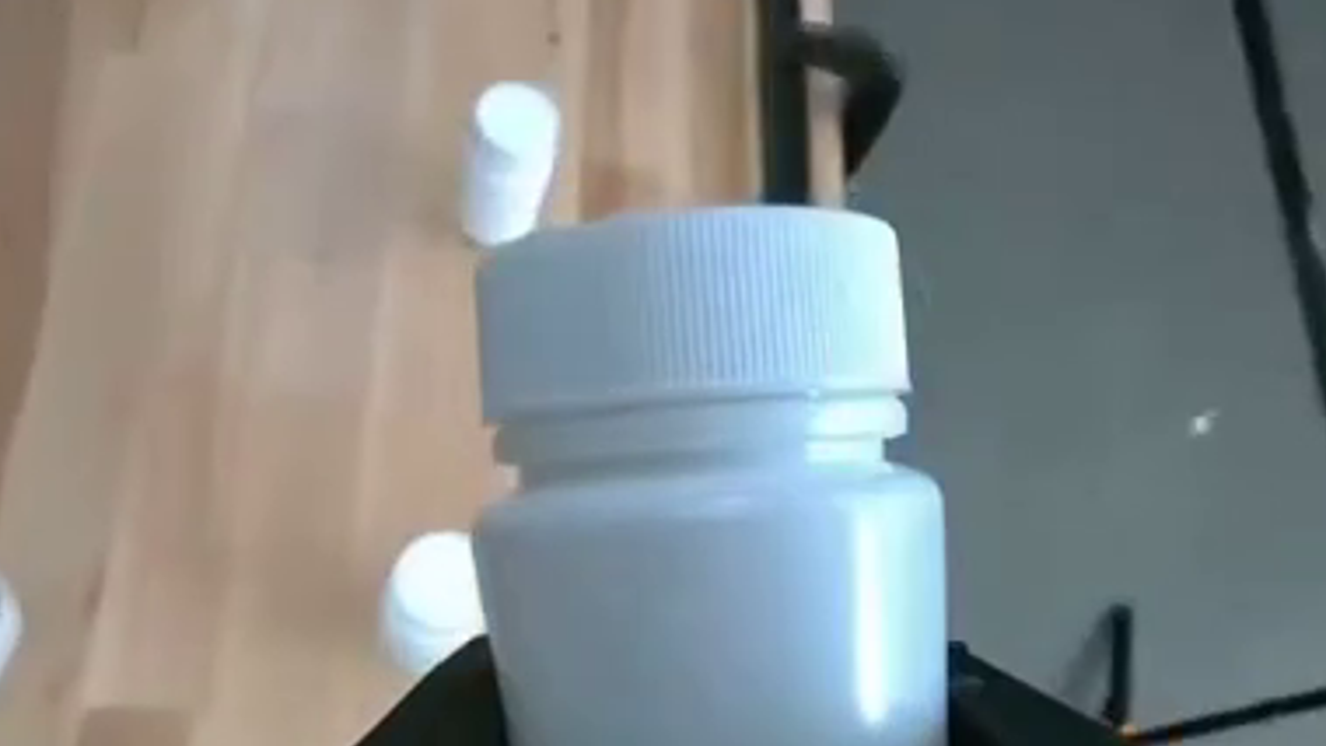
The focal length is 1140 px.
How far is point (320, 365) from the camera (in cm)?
48.6
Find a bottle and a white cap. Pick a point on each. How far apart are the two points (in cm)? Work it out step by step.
Bottle: at (715, 537), depth: about 7.5 cm
White cap: at (729, 299), depth: about 7.7 cm
Offset in the image plane: about 1.6 cm
Depth offset = 7.7 - 7.5 = 0.2 cm
Distance = sqrt(offset in the image plane^2 + depth offset^2) = sqrt(1.6^2 + 0.2^2) = 1.6 cm
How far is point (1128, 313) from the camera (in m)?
1.785
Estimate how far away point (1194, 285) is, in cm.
184.5
